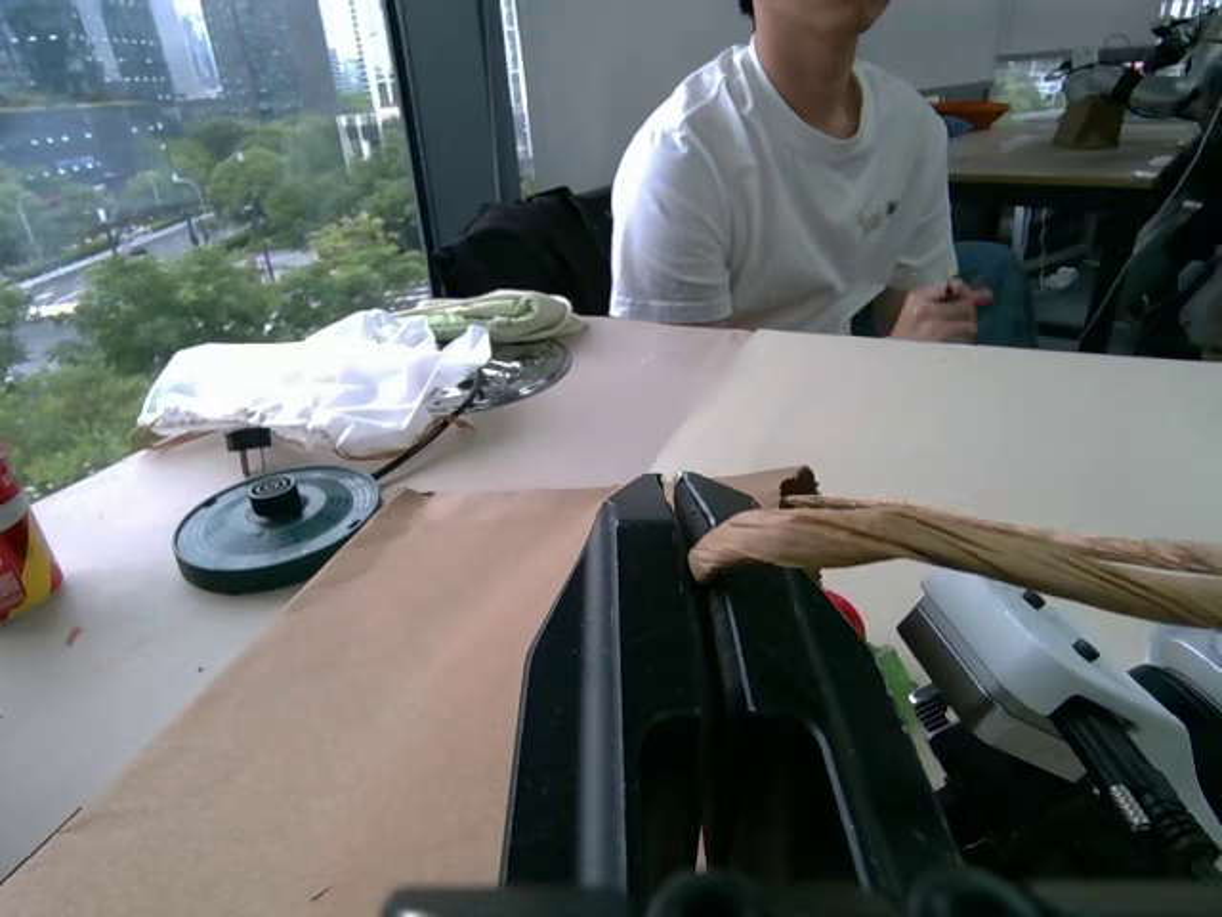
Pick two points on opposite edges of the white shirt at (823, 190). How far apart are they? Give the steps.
Physical size ≈ 39.3 cm
Edge pixels: (618, 176), (947, 199)
Apparent size = sqrt((947 - 618)^2 + (199 - 176)^2) = 330 px
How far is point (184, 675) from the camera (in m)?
0.341
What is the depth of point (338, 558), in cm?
33.9
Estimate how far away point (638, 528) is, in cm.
7.3
